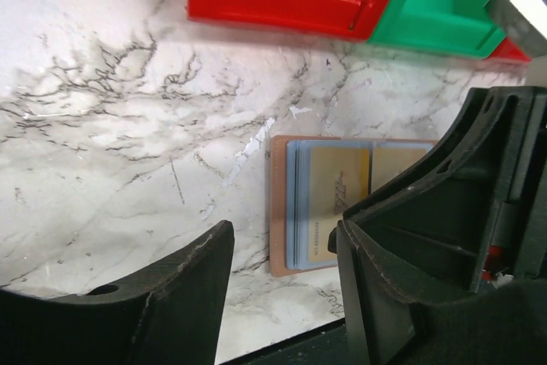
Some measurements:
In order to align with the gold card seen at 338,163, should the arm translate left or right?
right
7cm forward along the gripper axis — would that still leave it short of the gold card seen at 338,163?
yes
